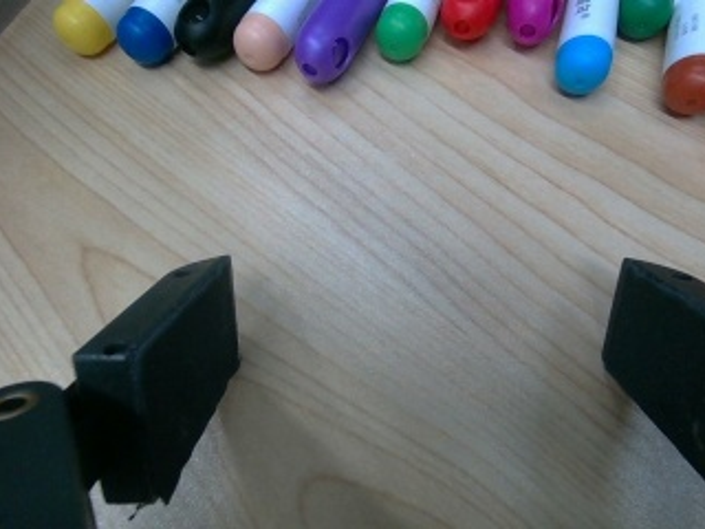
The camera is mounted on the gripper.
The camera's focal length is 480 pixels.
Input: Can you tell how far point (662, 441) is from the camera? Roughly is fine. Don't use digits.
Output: four inches
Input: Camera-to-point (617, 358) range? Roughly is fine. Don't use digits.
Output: four inches
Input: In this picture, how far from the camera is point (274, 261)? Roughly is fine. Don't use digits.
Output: four inches
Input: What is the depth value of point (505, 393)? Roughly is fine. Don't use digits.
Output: four inches
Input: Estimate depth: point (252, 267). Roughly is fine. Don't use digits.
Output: four inches
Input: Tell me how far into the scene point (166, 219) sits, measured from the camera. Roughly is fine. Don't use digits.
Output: five inches
